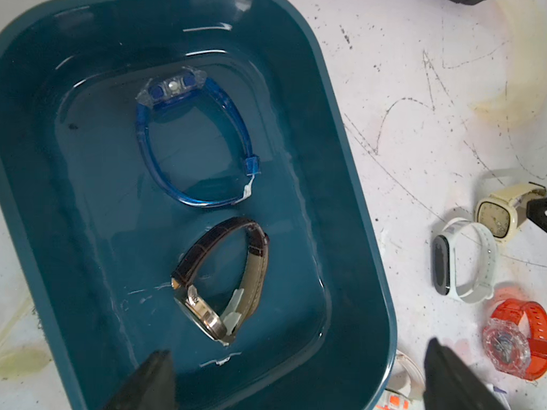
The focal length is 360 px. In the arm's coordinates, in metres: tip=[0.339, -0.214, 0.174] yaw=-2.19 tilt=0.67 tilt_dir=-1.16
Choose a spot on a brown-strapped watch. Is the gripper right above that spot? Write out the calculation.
Brown-strapped watch: pixel (203, 313)
Where the gripper would land: (211, 270)
Gap right in the picture ≈ -0.009 m
Gap up in the picture ≈ -0.017 m
Picture right, in the arm's axes = (cos(yaw), sin(yaw)) = (cos(-2.19), sin(-2.19)) = (-0.580, -0.814)
Picture up, in the arm's axes = (-sin(yaw), cos(yaw)) = (0.814, -0.580)
Move = gap right · picture right + gap up · picture up = -0.009 · (-0.580, -0.814) + (-0.017) · (0.814, -0.580) = (-0.009, 0.017) m
Goal = tip + move = (0.339, -0.214) + (-0.009, 0.017) = (0.330, -0.197) m
Length of the move = √((-0.009)² + 0.017²) = 0.019 m
Lined up (within 0.02 m)? 0.019 < 0.02, so yes
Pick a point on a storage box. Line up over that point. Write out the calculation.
Storage box: pixel (28, 165)
Where the gripper would land: (211, 270)
Gap right in the picture ≈ -0.092 m
Gap up in the picture ≈ 0.058 m
Picture right, in the arm's axes = (cos(yaw), sin(yaw)) = (cos(-2.19), sin(-2.19)) = (-0.580, -0.814)
Picture up, in the arm's axes = (-sin(yaw), cos(yaw)) = (0.814, -0.580)
Move = gap right · picture right + gap up · picture up = -0.092 · (-0.580, -0.814) + 0.058 · (0.814, -0.580) = (0.101, 0.041) m
Goal = tip + move = (0.339, -0.214) + (0.101, 0.041) = (0.440, -0.173) m
Length of the move = √(0.101² + 0.041²) = 0.109 m
Lined up before the move (within 0.02 m)? 0.109 ≥ 0.02, so no
